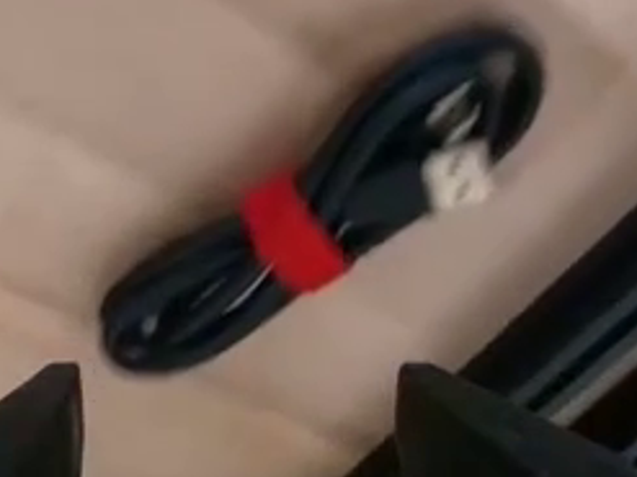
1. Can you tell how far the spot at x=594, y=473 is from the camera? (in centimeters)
Somewhere near 8.0 cm.
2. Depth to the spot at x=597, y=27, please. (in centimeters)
Roughly 20.5 cm.
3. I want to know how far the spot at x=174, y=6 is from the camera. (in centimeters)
The spot at x=174, y=6 sits about 17.3 cm away.
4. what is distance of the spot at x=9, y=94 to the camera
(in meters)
Around 0.173 m.
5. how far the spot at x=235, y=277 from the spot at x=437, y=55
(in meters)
0.067 m
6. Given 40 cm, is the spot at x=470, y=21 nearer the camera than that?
yes
